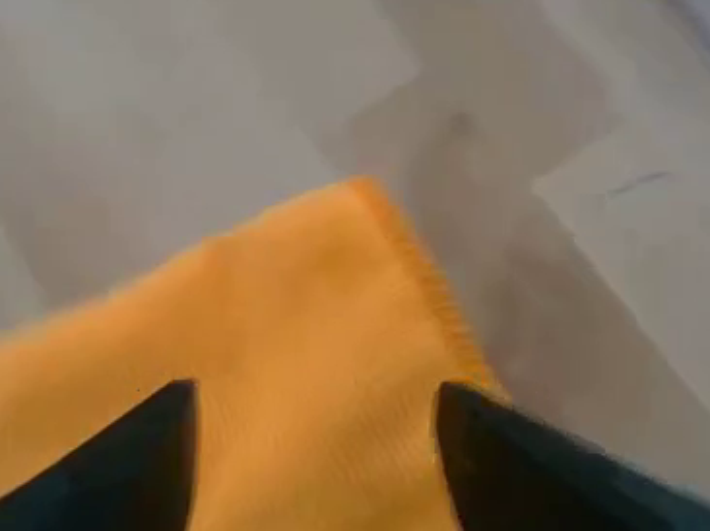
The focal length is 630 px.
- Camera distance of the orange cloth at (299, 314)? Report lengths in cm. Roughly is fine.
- 17 centimetres
